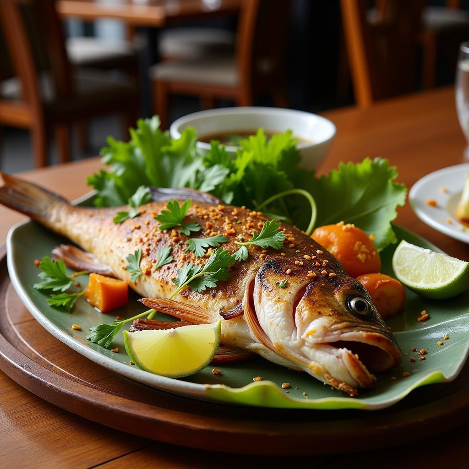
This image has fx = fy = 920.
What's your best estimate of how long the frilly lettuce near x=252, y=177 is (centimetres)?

22.3 centimetres

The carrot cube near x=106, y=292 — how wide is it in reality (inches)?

1.1 inches

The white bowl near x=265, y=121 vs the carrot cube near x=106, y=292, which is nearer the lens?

the carrot cube

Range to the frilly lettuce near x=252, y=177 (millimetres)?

656 millimetres

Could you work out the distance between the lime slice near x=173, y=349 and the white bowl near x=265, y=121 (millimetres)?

334 millimetres

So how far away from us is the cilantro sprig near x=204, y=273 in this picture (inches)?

21.4 inches

